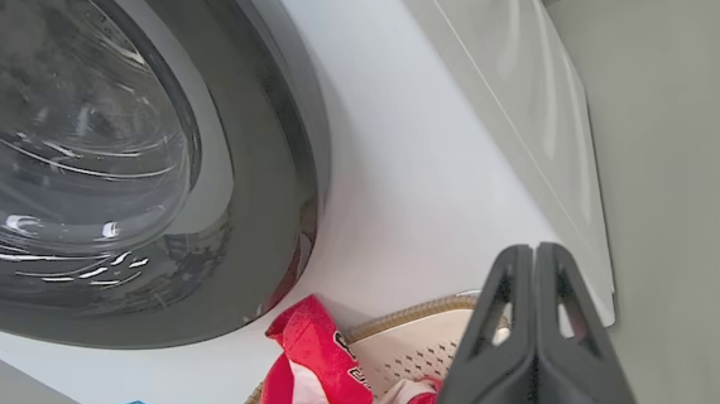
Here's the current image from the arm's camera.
(1) Which one is closer to the lens, the spot at (356, 346) or the spot at (510, 143), in this image?
a. the spot at (510, 143)
b. the spot at (356, 346)
Solution: a. the spot at (510, 143)
(2) What depth would a depth sensor at the camera report for the spot at (301, 54)?
a. 41 cm
b. 24 cm
c. 14 cm
d. 70 cm
Solution: a. 41 cm
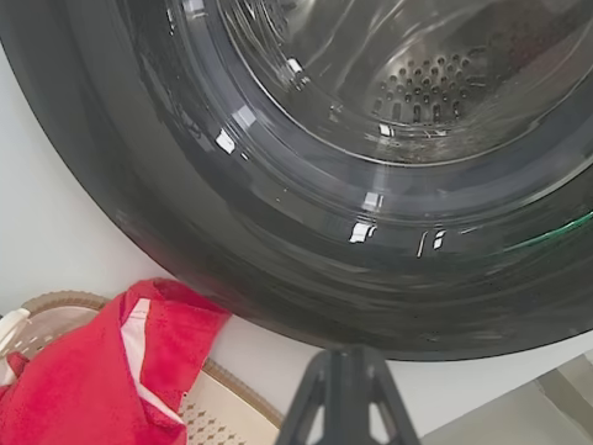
(3) What depth would a depth sensor at the camera report for the spot at (449, 257)?
a. 40 cm
b. 85 cm
c. 19 cm
d. 9 cm
Solution: a. 40 cm
